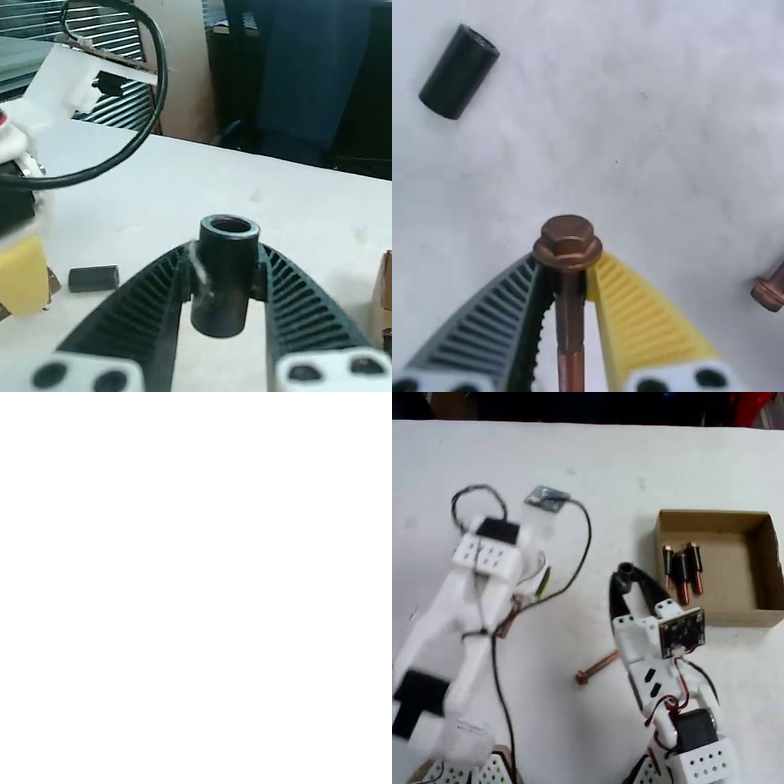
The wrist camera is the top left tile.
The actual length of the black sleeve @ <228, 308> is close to 1.6 inches.
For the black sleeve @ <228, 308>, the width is 0.8 inches.
